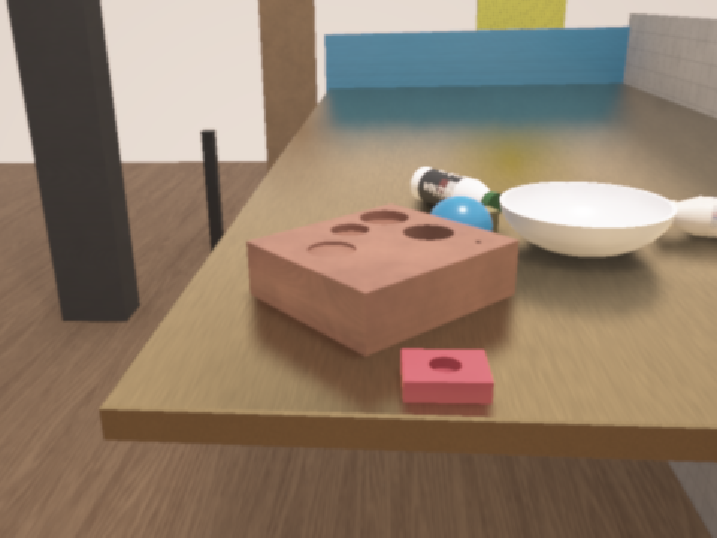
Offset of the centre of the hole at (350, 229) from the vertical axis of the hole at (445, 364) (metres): 0.217
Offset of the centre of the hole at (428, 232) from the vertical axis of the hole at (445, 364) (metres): 0.194
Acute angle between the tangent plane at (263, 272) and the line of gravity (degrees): 0
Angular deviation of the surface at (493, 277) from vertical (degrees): 0
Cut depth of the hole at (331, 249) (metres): 0.004
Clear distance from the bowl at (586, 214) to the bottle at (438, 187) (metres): 0.027
